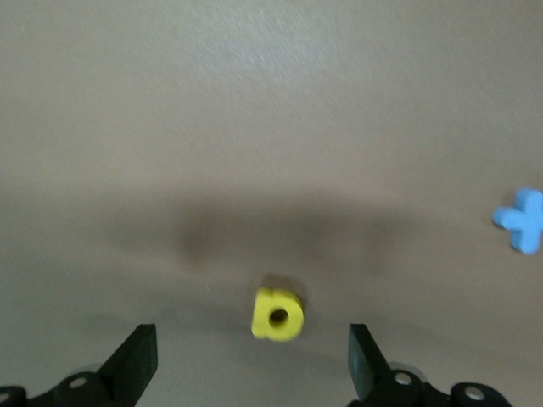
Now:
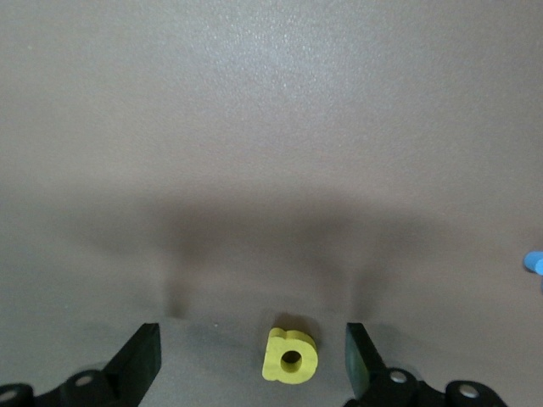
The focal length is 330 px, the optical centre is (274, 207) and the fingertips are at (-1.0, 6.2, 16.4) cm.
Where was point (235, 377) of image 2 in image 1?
[227, 336]
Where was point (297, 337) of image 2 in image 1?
[283, 296]
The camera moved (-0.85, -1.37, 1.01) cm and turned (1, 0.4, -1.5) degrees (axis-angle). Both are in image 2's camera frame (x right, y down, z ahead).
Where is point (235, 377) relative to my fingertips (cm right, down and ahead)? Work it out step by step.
In image 1: (227, 336)
Lens distortion: small
Without the rotation = (227, 336) rotated by (-1, -0.4, 1.5) degrees = (221, 342)
Parallax in y = 342 - 377 = -35 px
Pixels from centre = 342 - 207 = 135 px
Depth = (focal length * move down - pixels from centre * move ahead) / parallax = (330 * (-1.37) - 135 * 1.01) / (-35) = (-452.1 - 136.35) / (-35) = -588.45 / (-35) = 16.8 cm
Right of the camera = (x - centre x) * depth / focal length = (235 - 274) * 16.8 / 330 = -2.0 cm
Down from the camera = (y - centre y) * depth / focal length = (377 - 207) * 16.8 / 330 = 8.7 cm
Offset = (right, down, depth) - fingertips = (-2.0, 8.7, 16.8) - (-1.0, 6.2, 16.4) = (-1.0, 2.5, 0.4) cm
Between the fingers? no
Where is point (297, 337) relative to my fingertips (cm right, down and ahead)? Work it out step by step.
In image 1: (283, 296)
Lens distortion: small
Without the rotation = (283, 296) rotated by (-1, -0.4, 1.5) degrees = (278, 302)
Parallax in y = 302 - 337 = -35 px
Pixels from centre = 302 - 207 = 95 px
Depth = (focal length * move down - pixels from centre * move ahead) / parallax = (330 * (-1.37) - 95 * 1.01) / (-35) = (-452.1 - 95.95) / (-35) = -548.05 / (-35) = 15.7 cm
Right of the camera = (x - centre x) * depth / focal length = (297 - 274) * 15.7 / 330 = 1.1 cm
Down from the camera = (y - centre y) * depth / focal length = (337 - 207) * 15.7 / 330 = 6.2 cm
Offset = (right, down, depth) - fingertips = (1.1, 6.2, 15.7) - (-1.0, 6.2, 16.4) = (2.1, 0.0, -0.7) cm
Between the fingers? maybe
